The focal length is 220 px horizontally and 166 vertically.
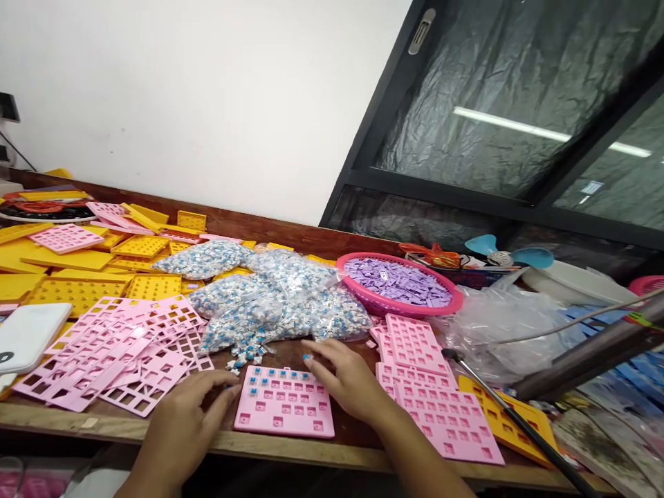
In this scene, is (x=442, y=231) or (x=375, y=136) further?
(x=442, y=231)

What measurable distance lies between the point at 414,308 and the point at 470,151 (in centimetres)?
77.1

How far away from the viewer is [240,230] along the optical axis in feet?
2.66

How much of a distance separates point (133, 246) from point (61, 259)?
0.509ft

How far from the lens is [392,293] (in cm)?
62.9

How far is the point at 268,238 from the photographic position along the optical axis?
82.7cm

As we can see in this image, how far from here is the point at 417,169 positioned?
0.91m

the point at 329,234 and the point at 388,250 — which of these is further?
the point at 388,250

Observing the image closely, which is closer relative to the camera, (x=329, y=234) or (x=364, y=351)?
(x=364, y=351)

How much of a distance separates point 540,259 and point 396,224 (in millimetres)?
471

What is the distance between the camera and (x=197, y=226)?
2.528ft

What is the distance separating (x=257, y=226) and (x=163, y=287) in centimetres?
43.2

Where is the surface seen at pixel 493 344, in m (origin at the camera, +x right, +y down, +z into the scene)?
(0.317, 0.256, 0.511)

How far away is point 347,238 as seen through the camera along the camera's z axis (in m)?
0.87

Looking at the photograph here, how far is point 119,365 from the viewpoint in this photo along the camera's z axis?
0.27 meters

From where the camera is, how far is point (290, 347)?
0.45 meters

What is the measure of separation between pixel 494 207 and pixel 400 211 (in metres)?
0.34

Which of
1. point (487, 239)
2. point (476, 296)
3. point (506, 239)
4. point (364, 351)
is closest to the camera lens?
point (364, 351)

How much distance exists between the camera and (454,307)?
62.2 cm

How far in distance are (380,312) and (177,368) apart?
0.46m

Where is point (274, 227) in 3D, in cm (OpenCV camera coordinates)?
(-21.9, -11.0, 80.8)

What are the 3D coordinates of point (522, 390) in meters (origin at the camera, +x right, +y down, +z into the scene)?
(0.366, 0.370, 0.508)

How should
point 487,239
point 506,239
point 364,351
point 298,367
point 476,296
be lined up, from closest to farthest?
point 298,367 → point 364,351 → point 476,296 → point 487,239 → point 506,239
